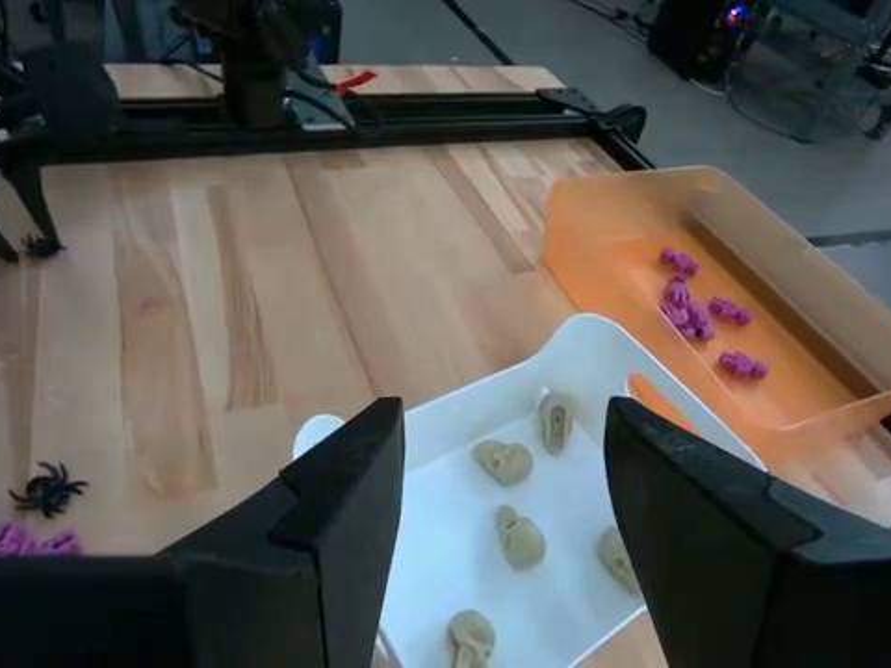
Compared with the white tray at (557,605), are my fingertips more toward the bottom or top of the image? The fingertips are nearer the top of the image than the white tray at (557,605).
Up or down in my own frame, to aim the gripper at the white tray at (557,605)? You'd move down.
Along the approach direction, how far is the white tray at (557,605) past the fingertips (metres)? 0.137m from the fingertips.
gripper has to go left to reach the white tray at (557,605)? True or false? False.
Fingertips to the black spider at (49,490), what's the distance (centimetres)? It measures 29.1cm.
